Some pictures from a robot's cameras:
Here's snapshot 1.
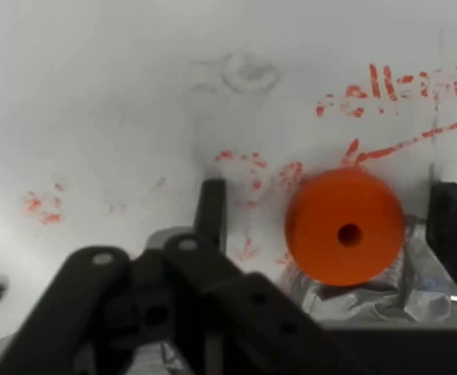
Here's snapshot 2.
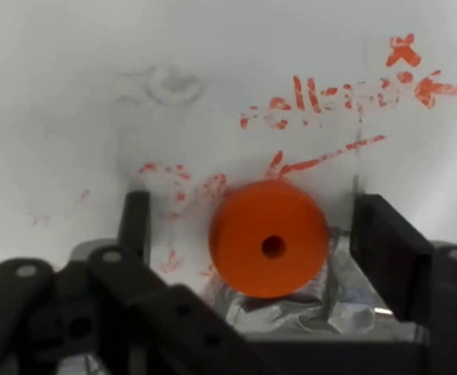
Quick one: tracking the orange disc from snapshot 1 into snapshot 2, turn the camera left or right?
left

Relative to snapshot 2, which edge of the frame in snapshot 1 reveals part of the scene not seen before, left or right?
left

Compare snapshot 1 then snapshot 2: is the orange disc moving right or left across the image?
left

